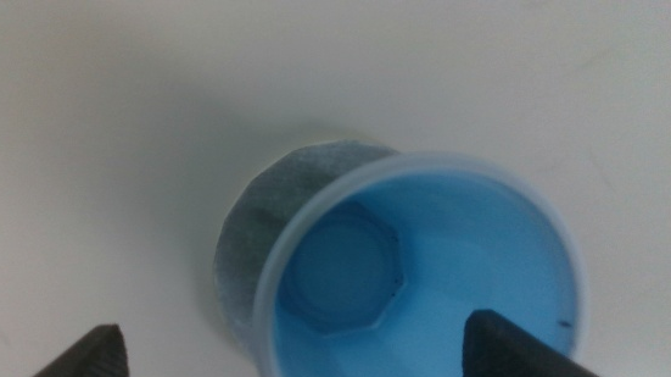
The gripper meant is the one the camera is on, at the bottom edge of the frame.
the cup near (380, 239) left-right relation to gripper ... Right
